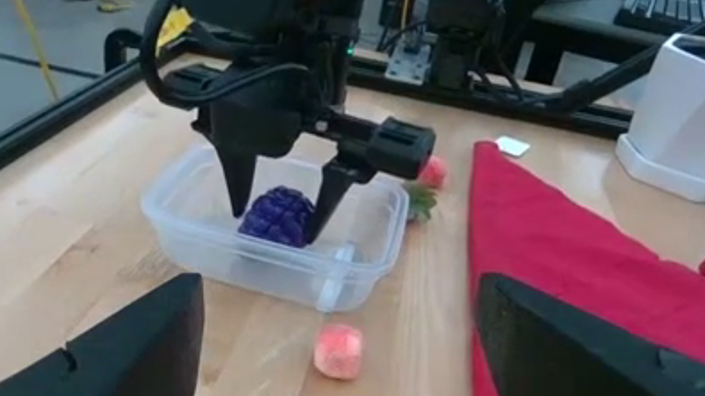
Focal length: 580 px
(1) In a straight line, how far is the pink fruit near (341, 339) from the fingertips?
Solution: Approximately 8.9 inches
(2) Measured only along the gripper's pointing direction, how far away from the fingertips is the purple fruit near (281, 209)?
Solution: Approximately 11.1 inches
(3) Does the purple fruit near (281, 209) lie left or right of the jaws?
Solution: Left
